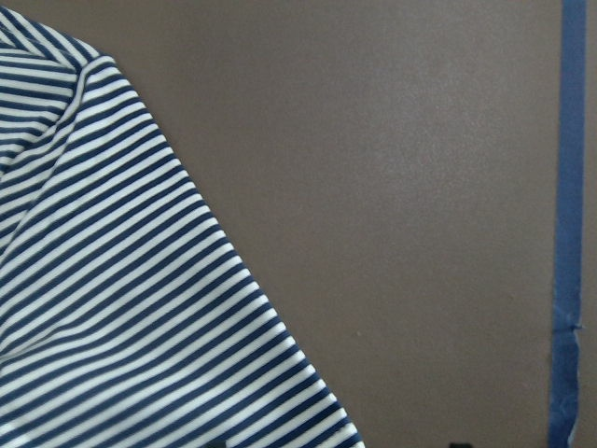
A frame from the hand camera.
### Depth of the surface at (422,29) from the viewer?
I'd estimate 7.5 inches.

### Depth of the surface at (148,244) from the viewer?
I'd estimate 6.9 inches.

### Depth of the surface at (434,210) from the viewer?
I'd estimate 6.8 inches.

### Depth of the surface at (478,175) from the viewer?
I'd estimate 6.9 inches.

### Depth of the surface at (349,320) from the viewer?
I'd estimate 6.6 inches.

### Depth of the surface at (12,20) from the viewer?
I'd estimate 8.0 inches.

